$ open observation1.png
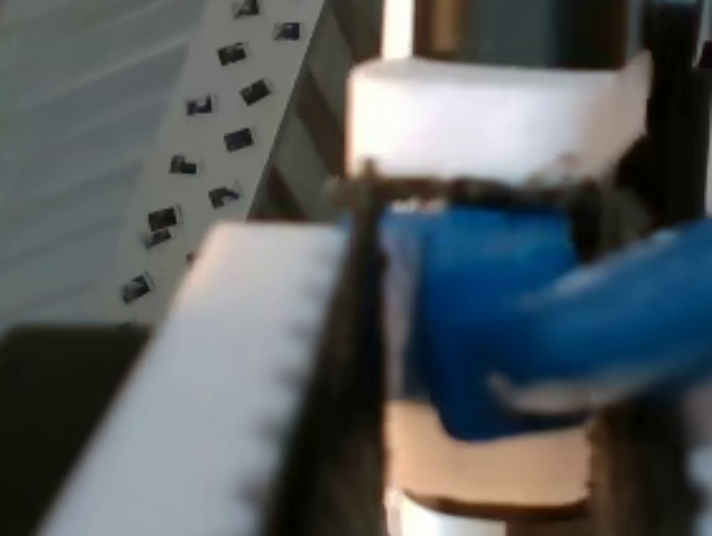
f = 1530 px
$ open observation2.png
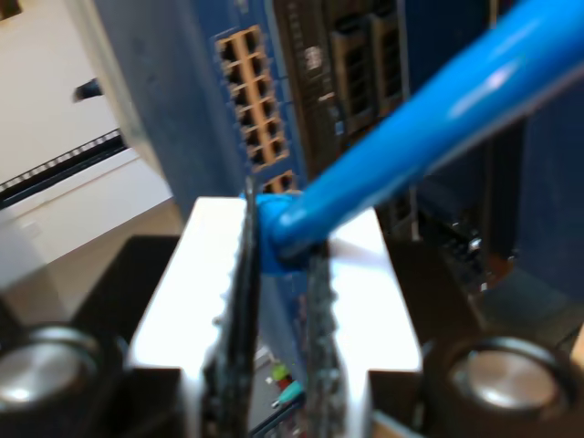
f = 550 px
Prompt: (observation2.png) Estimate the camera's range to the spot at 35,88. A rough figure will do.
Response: 11 ft

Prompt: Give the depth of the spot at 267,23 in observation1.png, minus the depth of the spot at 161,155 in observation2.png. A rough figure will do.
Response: 10 ft

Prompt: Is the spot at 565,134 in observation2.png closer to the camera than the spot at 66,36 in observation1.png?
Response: Yes

